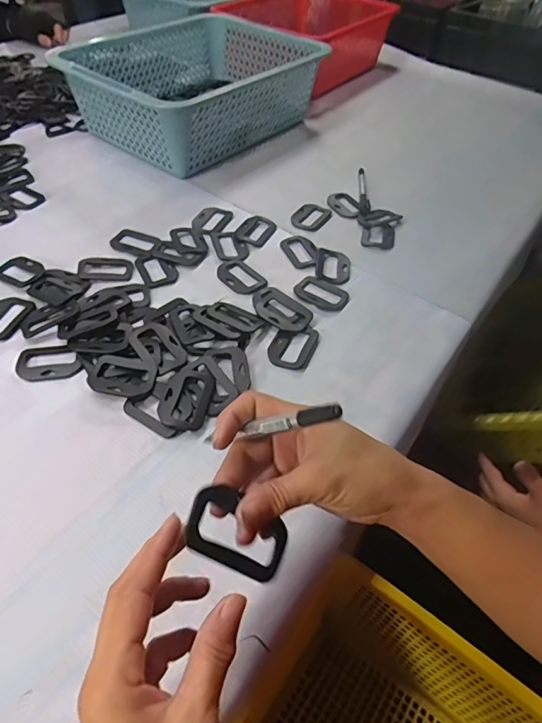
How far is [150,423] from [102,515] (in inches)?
3.43

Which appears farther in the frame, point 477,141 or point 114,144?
point 477,141

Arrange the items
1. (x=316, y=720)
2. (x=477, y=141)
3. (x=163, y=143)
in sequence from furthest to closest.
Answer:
1. (x=477, y=141)
2. (x=163, y=143)
3. (x=316, y=720)

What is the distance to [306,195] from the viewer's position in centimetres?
68.7

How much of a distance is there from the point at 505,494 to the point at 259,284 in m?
0.356

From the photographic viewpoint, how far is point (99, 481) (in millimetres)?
380

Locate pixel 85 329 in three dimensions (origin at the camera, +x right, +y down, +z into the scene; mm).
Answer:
(-186, -32, 464)

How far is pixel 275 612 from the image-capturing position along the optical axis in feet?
1.056

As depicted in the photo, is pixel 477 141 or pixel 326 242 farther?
pixel 477 141

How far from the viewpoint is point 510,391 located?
0.690 metres

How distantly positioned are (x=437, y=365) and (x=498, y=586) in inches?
8.91

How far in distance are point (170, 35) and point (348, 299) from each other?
0.727m

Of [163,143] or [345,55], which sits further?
[345,55]

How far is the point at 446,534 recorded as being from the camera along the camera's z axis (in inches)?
11.19

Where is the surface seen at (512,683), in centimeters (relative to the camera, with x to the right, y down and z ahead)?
(18.3, 24.4, 35.2)

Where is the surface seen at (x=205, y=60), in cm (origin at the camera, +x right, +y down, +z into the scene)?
(-12.8, -58.8, 90.7)

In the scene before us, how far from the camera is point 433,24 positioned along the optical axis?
3.414 ft

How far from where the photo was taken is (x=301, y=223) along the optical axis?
2.061 feet

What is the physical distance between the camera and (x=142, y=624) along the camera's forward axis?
21.9 cm

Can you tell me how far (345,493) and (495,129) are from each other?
1028 mm

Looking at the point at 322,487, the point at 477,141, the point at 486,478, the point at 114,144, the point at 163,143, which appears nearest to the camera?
the point at 322,487

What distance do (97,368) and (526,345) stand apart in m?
0.622

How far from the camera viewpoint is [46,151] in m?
0.726
